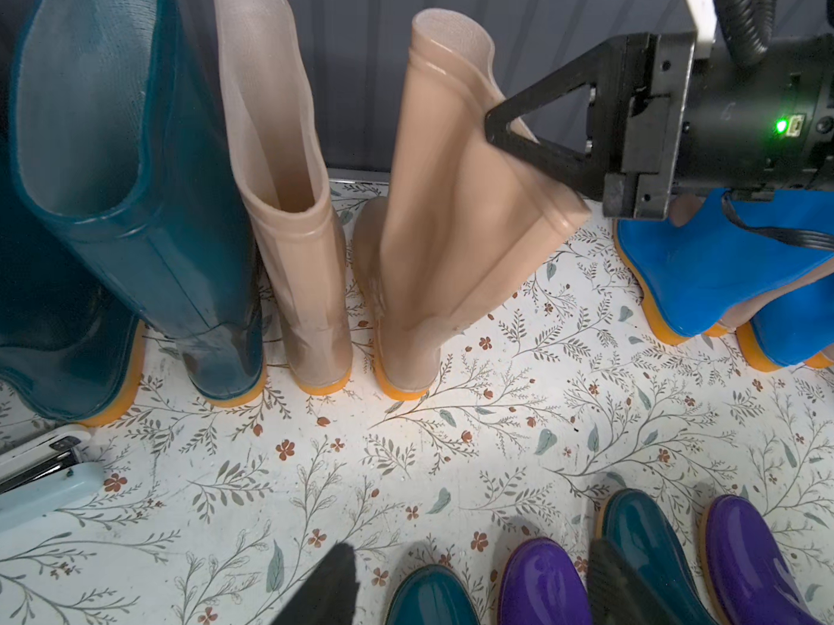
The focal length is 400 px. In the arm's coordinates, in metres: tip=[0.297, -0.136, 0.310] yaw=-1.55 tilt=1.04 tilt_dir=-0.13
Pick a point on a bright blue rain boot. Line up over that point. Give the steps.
Bright blue rain boot: at (177, 267)
Spot straight below the gripper: (379, 586)
Offset right in the picture: about -0.121 m
Offset up in the picture: about 0.114 m
Picture right, in the arm's axes = (cos(yaw), sin(yaw)) = (cos(-1.55), sin(-1.55)) = (0.021, -1.000)
Picture up, in the arm's axes = (-sin(yaw), cos(yaw)) = (1.000, 0.021)
Move = offset right * picture right + offset up * picture up = -0.121 * (0.021, -1.000) + 0.114 * (1.000, 0.021) = (0.111, 0.123) m
Target = tip + move = (0.297, -0.136) + (0.111, 0.123) = (0.408, -0.013) m
Length of the move = sqrt(0.111^2 + 0.123^2) = 0.166 m
Already lined up (within 0.02 m)? 0.166 >= 0.02, so no
